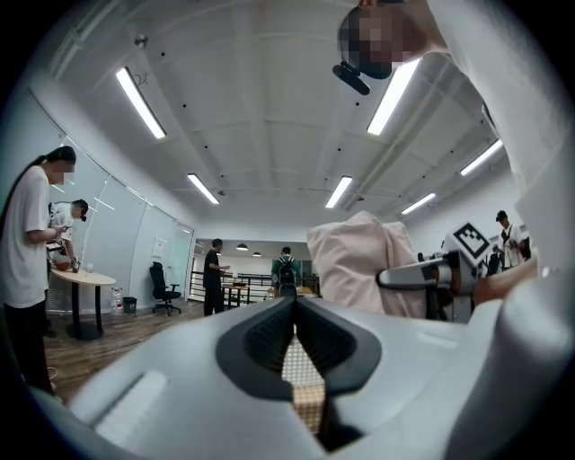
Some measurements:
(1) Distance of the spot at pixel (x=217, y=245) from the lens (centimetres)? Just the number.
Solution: 265.3
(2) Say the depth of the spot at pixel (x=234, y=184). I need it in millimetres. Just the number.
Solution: 3761
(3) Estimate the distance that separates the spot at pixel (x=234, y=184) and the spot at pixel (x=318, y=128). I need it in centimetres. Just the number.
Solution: 274.7
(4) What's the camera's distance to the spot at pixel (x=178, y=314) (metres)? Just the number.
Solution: 2.162
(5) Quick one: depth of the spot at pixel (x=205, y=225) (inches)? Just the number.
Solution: 160.0
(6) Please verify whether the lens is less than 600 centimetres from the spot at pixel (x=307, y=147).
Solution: Yes
